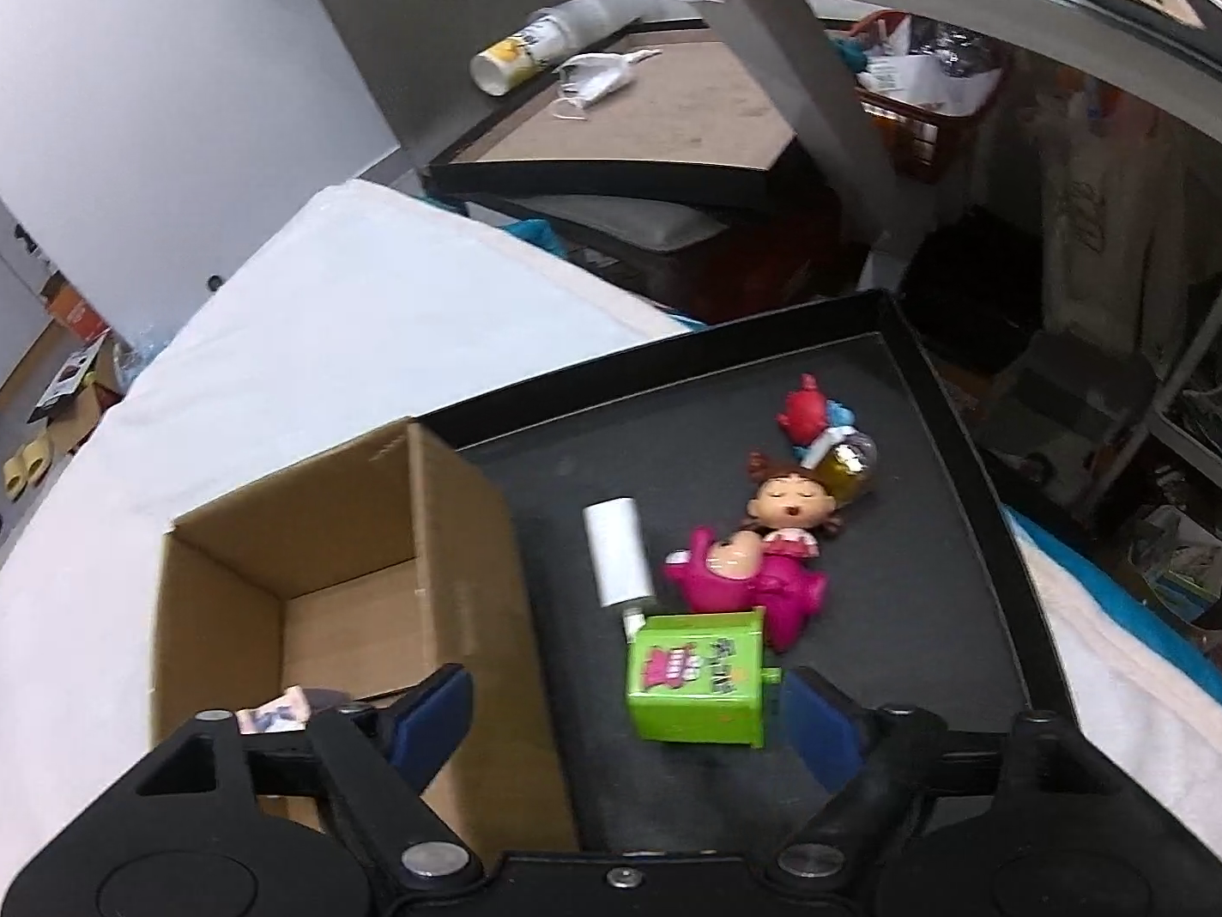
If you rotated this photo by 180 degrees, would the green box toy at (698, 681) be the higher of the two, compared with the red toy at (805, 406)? yes
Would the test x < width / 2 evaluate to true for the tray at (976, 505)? no
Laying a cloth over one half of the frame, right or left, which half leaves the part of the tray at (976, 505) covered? right
